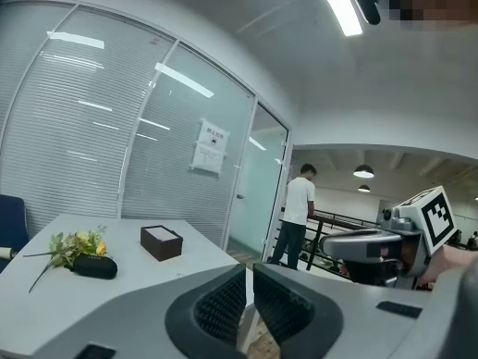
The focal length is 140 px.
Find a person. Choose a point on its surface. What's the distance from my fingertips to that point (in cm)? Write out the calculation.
Where the fingertips would meet: at (260, 261), depth ≈ 11.0 cm
Person: at (298, 212), depth ≈ 193.0 cm
Ahead = object depth - fingertip depth = 193.0 - 11.0 = 182.0 cm
Right of the fingertips ≈ 66.3 cm
Down from the fingertips ≈ 16.5 cm
Straight-line distance = √(ahead² + right² + down²) = √(182.0² + 66.3² + 16.5²) = 194.4 cm
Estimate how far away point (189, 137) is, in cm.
114.9
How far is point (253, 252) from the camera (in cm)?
246.5
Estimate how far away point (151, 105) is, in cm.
84.9
